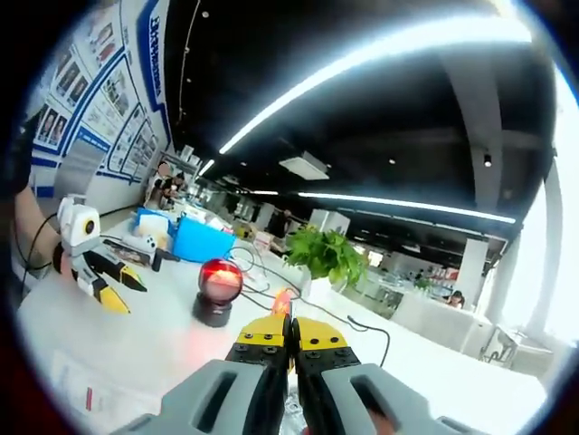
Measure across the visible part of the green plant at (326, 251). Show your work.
Actual size: about 20.5 cm
Edges: (321, 277), (332, 230)
Size in pixels = sqrt((332 - 321)^2 + (277 - 230)^2) = 48 px
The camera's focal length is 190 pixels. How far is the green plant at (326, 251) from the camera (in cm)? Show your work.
Depth = focal length * actual size / size in pixels = 190 * 20.5 / 48 = 81.1 cm
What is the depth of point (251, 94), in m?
2.531
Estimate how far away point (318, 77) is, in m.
1.588
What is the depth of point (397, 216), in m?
4.437
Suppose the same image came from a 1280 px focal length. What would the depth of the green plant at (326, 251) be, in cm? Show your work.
Depth = focal length * actual size / size in pixels = 1280 * 20.5 / 48 = 546.7 cm
